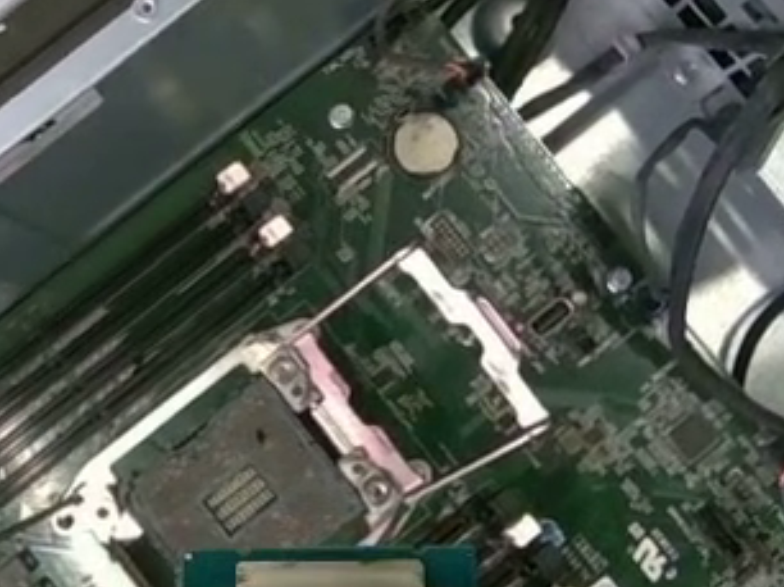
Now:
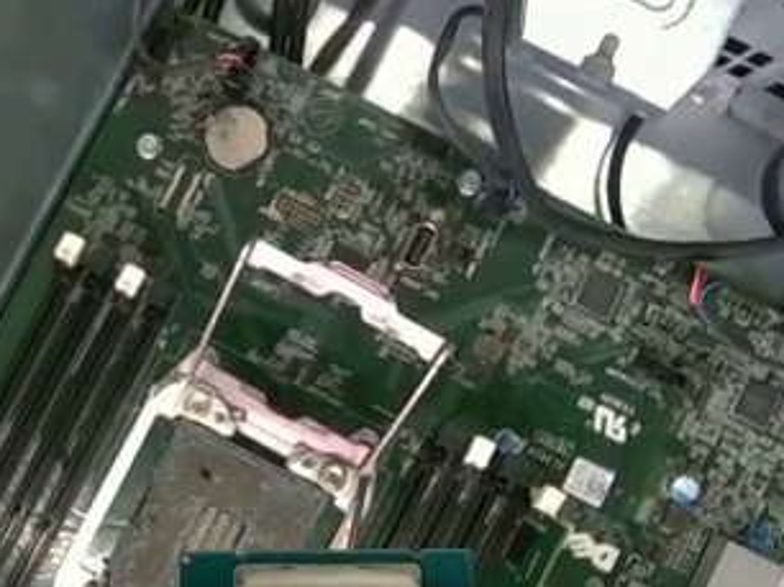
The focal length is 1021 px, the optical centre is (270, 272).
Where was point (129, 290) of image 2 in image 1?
[270, 239]
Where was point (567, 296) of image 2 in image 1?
[662, 425]
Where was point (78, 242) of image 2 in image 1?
[243, 174]
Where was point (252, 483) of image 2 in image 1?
[299, 463]
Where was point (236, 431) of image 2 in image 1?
[307, 411]
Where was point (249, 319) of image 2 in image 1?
[362, 314]
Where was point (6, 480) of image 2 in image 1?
[77, 361]
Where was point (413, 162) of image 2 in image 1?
[575, 239]
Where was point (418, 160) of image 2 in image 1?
[581, 239]
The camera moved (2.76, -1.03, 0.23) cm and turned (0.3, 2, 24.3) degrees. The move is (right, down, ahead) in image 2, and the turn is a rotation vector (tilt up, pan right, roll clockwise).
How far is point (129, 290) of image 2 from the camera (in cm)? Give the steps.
In image 1: (270, 239)
Lens distortion: small
Corrected for the turn = (270, 239) rotated by (-0.3, -2, -24.3) degrees = (223, 255)
Shift in x = 223 − 129 = 94 px
Pixels from centre = 223 − 270 = -47 px
Depth = (focal length × move right − pixels from centre × move ahead) / shift = (1021 × 2.76 − (-47) × 0.23) / 94 = (2817.96 − (-10.81)) / 94 = 2828.77 / 94 = 30.1 cm
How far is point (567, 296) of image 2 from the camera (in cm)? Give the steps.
In image 1: (662, 425)
Lens distortion: small
Corrected for the turn = (662, 425) rotated by (-0.3, -2, -24.3) degrees = (652, 263)
Shift in x = 652 − 567 = 85 px
Pixels from centre = 652 − 270 = 382 px
Depth = (focal length × move right − pixels from centre × move ahead) / shift = (1021 × 2.76 − 382 × 0.23) / 85 = (2817.96 − 87.86) / 85 = 2730.1 / 85 = 32.1 cm
